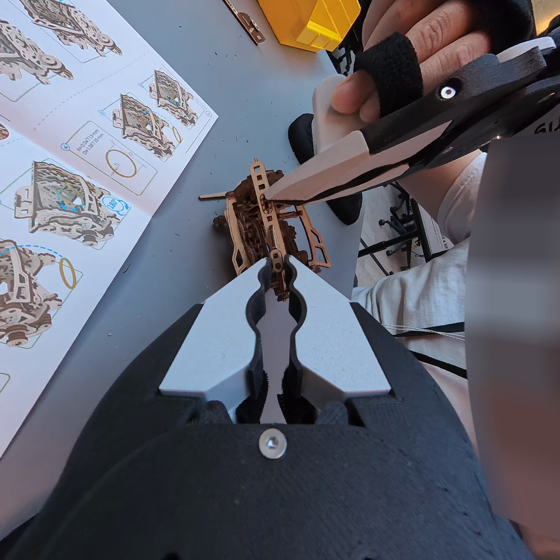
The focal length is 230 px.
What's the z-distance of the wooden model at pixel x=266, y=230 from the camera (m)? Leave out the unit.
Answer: 0.159
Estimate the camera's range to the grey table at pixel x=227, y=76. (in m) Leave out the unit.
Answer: 0.277
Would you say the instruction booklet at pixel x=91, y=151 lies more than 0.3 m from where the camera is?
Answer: nope
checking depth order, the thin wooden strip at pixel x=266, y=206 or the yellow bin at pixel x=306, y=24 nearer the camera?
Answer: thin wooden strip
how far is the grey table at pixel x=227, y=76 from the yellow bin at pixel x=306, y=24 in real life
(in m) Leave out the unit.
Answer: 0.208
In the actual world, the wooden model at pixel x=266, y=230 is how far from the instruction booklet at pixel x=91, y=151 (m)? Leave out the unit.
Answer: 0.121
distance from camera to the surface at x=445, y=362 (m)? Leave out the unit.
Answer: 0.289
